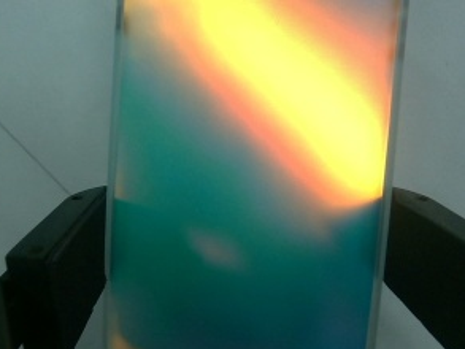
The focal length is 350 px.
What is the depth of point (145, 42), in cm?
7.4
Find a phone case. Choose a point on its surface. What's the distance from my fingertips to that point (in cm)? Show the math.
Where the fingertips would meet: pixel (237, 210), depth ≈ 11.2 cm
Phone case: pixel (248, 197), depth ≈ 7.7 cm
Forward = object depth − fingertip depth = 7.7 − 11.2 = -3.5 cm
Right of the fingertips ≈ 0.0 cm
Down from the fingertips ≈ -0.5 cm
Total distance = √(forward² + right² + down²) = √((-3.5)² + 0.0² + (-0.5)²) = 3.5 cm
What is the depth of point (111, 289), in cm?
8.1
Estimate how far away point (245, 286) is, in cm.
7.9
